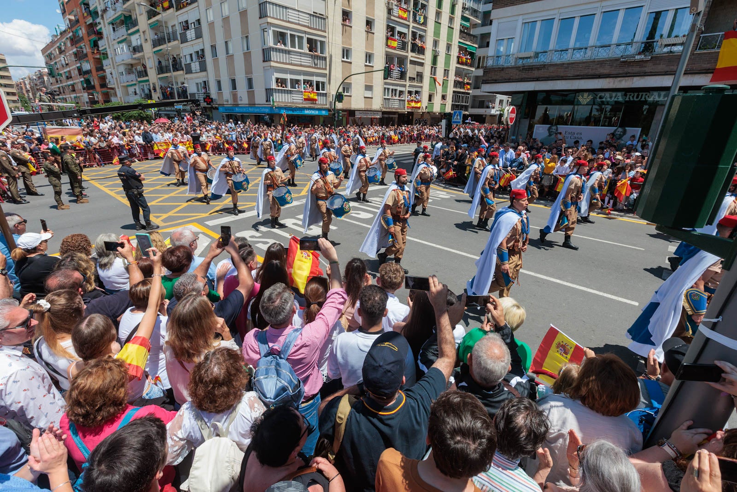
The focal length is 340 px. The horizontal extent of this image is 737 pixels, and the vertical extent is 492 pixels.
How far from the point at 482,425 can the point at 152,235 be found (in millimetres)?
4847

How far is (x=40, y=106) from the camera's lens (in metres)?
56.2

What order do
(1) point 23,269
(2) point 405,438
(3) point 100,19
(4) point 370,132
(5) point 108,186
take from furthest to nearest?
1. (3) point 100,19
2. (4) point 370,132
3. (5) point 108,186
4. (1) point 23,269
5. (2) point 405,438

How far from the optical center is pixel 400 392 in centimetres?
191

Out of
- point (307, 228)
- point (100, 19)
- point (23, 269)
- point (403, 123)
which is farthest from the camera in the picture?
point (100, 19)

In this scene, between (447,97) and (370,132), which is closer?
(370,132)

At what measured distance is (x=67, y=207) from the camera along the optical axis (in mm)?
10938

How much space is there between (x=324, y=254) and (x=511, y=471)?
7.80 feet

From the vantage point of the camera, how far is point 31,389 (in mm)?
2121

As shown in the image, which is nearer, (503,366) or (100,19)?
(503,366)

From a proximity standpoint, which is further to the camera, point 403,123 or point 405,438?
point 403,123

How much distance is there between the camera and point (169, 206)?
37.8ft

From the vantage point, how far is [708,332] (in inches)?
56.9

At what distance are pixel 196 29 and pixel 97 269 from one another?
138ft

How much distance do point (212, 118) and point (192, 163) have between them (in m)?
32.8

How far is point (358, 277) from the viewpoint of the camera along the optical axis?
3.31 metres

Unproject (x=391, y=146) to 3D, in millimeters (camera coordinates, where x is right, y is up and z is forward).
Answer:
(2211, 9415, 32688)

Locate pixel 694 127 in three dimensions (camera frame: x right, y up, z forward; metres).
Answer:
(1.24, 0.45, 1.31)

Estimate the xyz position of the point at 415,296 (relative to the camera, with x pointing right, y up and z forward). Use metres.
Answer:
(0.41, -0.44, 3.01)

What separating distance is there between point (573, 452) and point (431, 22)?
4932 cm

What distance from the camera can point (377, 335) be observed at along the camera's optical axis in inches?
103

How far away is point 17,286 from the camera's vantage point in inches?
165

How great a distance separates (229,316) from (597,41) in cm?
2086
